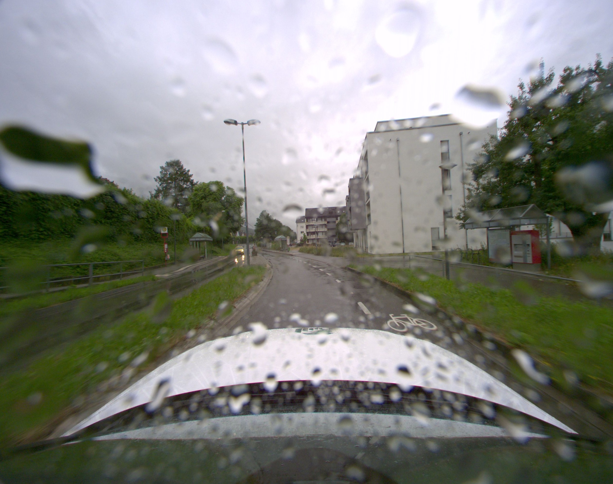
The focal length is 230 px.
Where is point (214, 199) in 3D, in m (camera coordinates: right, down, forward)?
(-20.68, -8.73, 49.03)

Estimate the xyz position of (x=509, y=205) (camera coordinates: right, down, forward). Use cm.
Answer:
(1083, -191, 1254)

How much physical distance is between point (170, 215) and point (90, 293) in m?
18.8

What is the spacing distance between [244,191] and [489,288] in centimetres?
1115

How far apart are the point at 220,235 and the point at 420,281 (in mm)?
44313

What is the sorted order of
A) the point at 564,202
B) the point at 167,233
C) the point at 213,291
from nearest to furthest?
the point at 213,291 < the point at 564,202 < the point at 167,233

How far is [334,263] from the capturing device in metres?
16.8

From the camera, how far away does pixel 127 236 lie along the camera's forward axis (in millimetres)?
17815

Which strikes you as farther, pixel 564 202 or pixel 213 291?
pixel 564 202

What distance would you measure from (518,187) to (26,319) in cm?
1876

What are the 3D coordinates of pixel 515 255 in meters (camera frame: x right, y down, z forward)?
(10.13, 0.72, 11.37)

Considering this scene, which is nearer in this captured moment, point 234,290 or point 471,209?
point 234,290

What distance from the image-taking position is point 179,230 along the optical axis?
89.7 ft

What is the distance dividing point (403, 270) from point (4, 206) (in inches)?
659

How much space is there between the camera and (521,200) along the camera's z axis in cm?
1147

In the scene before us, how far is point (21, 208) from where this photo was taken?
10038mm

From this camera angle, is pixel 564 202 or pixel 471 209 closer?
pixel 564 202

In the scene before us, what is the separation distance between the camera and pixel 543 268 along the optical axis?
1080 cm

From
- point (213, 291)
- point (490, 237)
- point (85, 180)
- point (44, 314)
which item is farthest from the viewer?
point (85, 180)

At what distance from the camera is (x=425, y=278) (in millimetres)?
7007

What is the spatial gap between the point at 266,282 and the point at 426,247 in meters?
20.7

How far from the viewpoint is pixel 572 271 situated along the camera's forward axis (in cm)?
866

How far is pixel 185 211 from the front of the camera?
56.6 meters
